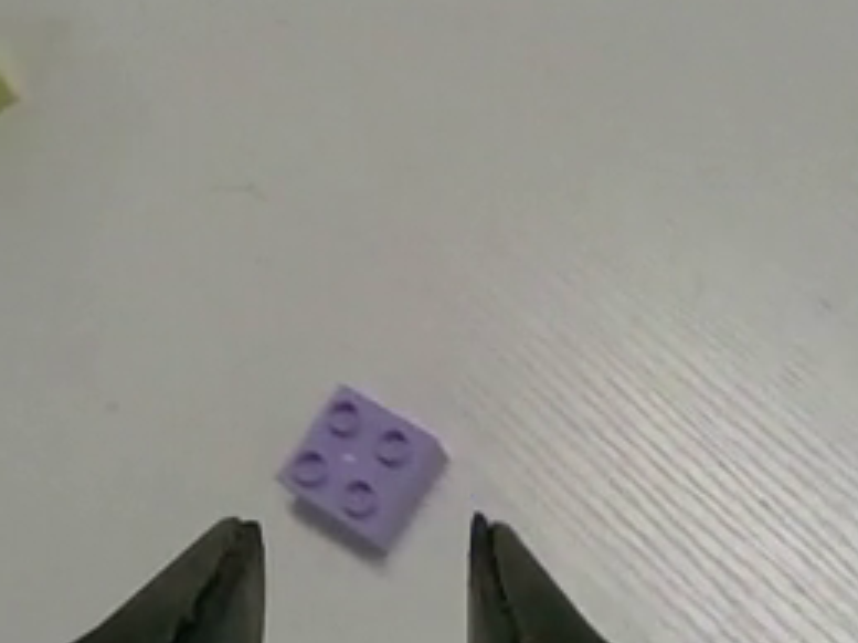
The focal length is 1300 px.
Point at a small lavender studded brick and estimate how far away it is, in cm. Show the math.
Position in the image: (369, 462)
Opposite edges: (325, 526), (398, 415)
Apparent size = sqrt((398 - 325)^2 + (526 - 415)^2) = 133 px
Real size: about 3.4 cm
Depth = focal length * real size / apparent size = 1300 * 3.4 / 133 = 33.2 cm
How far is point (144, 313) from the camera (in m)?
0.391
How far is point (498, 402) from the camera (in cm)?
35.8
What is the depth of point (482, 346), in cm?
36.4
